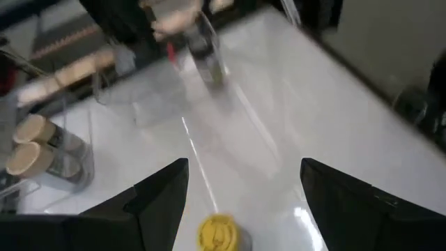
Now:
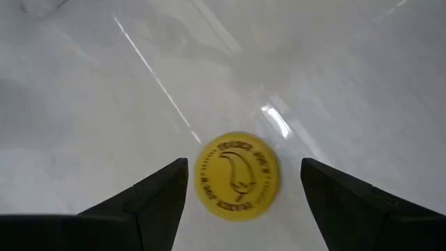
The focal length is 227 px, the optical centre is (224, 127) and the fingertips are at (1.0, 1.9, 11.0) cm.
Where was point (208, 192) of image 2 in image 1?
[201, 242]
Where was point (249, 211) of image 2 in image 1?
out of view
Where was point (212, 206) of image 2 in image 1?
[201, 250]
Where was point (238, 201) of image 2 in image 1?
[214, 250]
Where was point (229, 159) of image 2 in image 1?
[214, 227]
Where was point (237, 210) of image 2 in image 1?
out of view
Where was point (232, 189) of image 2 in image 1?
[212, 243]
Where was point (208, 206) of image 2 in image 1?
[199, 250]
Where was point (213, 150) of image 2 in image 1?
[208, 220]
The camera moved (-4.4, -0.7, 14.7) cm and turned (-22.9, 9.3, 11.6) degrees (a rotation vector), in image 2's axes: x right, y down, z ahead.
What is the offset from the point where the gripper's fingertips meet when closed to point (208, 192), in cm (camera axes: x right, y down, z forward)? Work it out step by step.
Match in image 1: (201, 242)
Lens distortion: small
With the camera's turn undone = (201, 242) rotated by (22.9, -9.3, -11.6) degrees = (180, 150)
Parallax in y = 150 - 192 = -42 px
Pixels from centre = 150 - 127 = 23 px
Depth = (focal length · move down - pixels from centre · move ahead) / parallax = (227 · (-0.7) - 23 · 14.7) / (-42) = (-158.9 - 338.1) / (-42) = -497 / (-42) = 11.8 cm
Right of the camera = (x - centre x) · depth / focal length = (208 - 224) · 11.8 / 227 = -0.8 cm
Down from the camera = (y - centre y) · depth / focal length = (192 - 127) · 11.8 / 227 = 3.4 cm
Offset = (right, down, depth) - fingertips = (-0.8, 3.4, 11.8) - (1.0, 1.9, 11.0) = (-1.8, 1.5, 0.8) cm
Between the fingers? maybe
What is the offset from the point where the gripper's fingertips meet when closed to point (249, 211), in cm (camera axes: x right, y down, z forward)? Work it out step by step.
Match in image 1: out of view, so can't triangulate
Estimated depth ≈ 11.9 cm
Right of the camera = (x - centre x) · depth / focal length = (249 - 224) · 11.9 / 227 = 1.3 cm
Down from the camera = (y - centre y) · depth / focal length = (211 - 127) · 11.9 / 227 = 4.4 cm
Offset = (right, down, depth) - fingertips = (1.3, 4.4, 11.9) - (1.0, 1.9, 11.0) = (0.3, 2.5, 0.9) cm
Between the fingers? no
